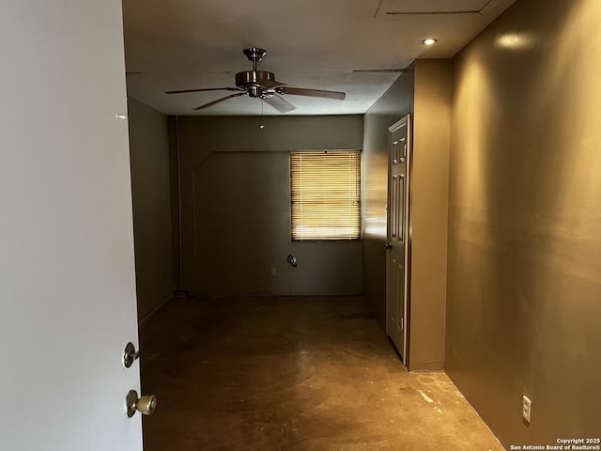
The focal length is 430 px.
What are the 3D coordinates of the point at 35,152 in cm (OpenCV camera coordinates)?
(-47, -13, 76)

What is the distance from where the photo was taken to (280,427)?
261 cm

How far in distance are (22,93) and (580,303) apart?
191cm

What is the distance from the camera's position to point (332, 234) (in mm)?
5812

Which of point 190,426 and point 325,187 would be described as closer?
point 190,426

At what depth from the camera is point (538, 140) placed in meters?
1.98

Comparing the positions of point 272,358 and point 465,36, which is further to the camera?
point 272,358

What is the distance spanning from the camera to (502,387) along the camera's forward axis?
2.35 meters

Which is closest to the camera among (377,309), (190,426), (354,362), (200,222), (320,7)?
(320,7)

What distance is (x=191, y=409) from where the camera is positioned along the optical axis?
2.84 m

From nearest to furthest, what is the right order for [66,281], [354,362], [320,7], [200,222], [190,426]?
1. [66,281]
2. [320,7]
3. [190,426]
4. [354,362]
5. [200,222]

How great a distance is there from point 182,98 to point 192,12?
2.19m

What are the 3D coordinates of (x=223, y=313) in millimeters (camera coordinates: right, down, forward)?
(-898, 1031, 5070)

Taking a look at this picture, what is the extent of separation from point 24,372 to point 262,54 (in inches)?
101

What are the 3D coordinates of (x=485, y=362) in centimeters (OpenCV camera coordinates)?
(110, 81, 257)

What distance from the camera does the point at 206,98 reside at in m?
4.35

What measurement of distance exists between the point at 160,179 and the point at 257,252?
1551 millimetres

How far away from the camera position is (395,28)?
2512mm

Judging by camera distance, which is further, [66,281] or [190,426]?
[190,426]

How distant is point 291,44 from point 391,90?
1.47 meters

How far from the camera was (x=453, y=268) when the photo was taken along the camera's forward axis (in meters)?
3.09

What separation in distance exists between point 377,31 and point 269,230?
3.54m

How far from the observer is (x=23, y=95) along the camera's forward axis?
0.74 metres
